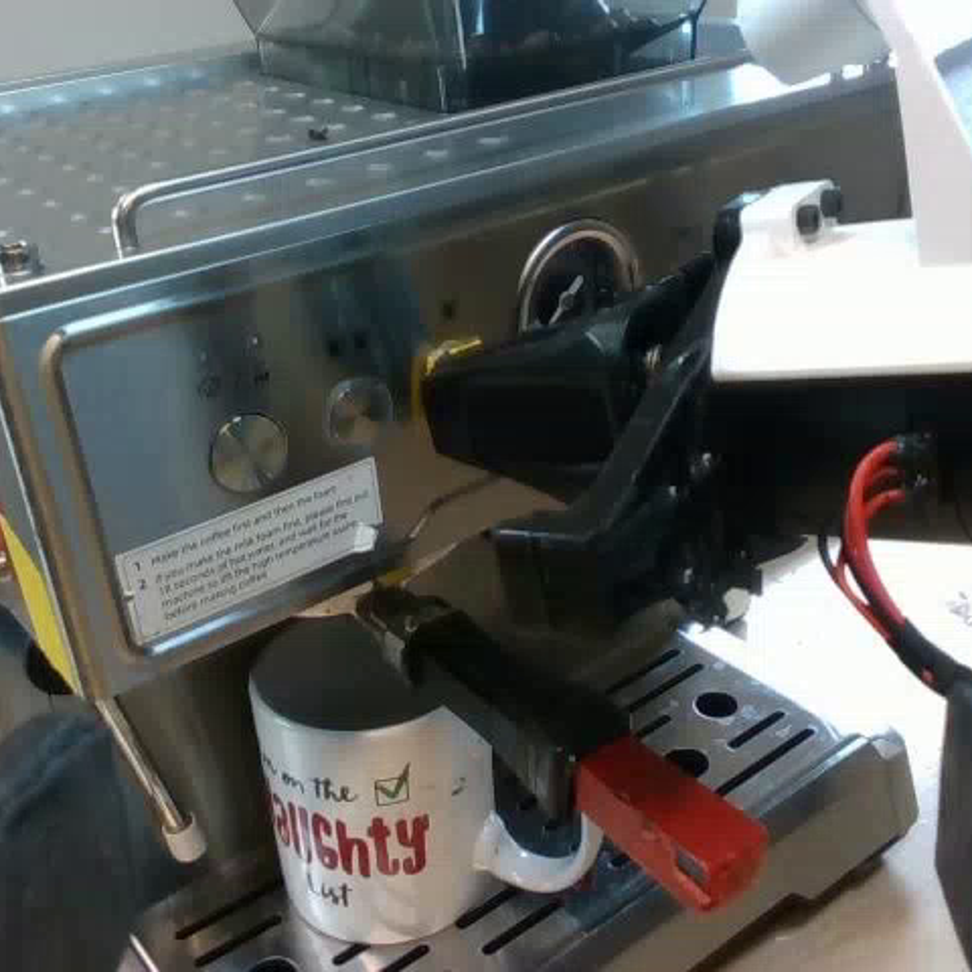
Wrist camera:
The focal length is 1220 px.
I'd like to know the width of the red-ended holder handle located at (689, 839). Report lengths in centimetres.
2.4 centimetres

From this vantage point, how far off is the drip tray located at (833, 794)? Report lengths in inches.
19.4 inches

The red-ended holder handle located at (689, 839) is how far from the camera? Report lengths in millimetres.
280 millimetres

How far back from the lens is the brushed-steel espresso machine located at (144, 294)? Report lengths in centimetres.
25.7 centimetres

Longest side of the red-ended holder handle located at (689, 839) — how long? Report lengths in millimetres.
47 millimetres

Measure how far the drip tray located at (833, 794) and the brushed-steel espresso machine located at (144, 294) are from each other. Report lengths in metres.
0.352 metres

